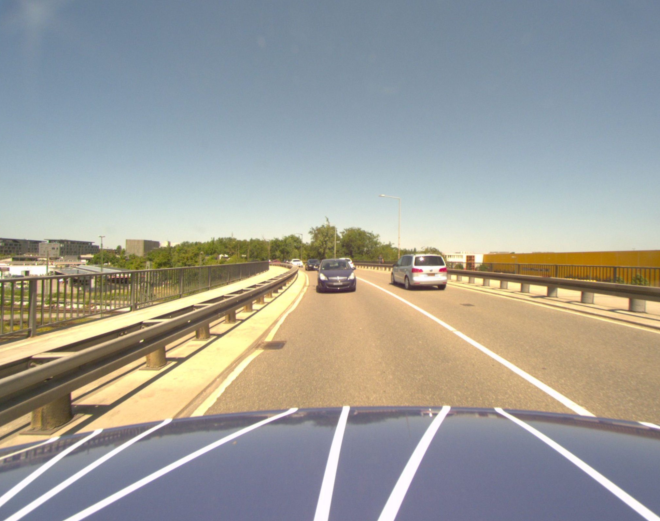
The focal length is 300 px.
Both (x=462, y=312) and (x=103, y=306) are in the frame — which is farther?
(x=462, y=312)

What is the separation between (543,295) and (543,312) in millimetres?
3379

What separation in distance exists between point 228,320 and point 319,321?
276 centimetres

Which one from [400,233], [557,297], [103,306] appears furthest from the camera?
[400,233]

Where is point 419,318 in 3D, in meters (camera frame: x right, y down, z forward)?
(2.38, 1.54, 7.71)

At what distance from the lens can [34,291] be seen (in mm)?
5355

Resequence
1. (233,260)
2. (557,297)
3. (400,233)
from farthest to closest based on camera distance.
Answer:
(233,260), (400,233), (557,297)

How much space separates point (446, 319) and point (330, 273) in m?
6.26

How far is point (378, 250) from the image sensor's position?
63.2m

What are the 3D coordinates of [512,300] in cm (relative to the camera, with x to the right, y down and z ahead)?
(637, 140, 994)

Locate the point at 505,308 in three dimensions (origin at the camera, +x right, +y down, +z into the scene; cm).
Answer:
(547, 150, 893)

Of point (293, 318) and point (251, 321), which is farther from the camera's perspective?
point (293, 318)

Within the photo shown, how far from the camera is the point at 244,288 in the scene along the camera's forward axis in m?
14.5

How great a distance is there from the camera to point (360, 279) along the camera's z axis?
69.5 feet

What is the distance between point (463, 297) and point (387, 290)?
146 inches

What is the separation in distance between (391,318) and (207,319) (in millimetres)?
4837

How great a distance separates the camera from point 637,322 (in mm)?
6254

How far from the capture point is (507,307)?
8.97 m

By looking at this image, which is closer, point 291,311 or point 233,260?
point 291,311

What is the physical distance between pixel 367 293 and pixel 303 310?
180 inches

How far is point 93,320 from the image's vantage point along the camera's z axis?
6500 millimetres

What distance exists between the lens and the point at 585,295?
7.55 m

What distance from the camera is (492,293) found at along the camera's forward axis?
11.8m
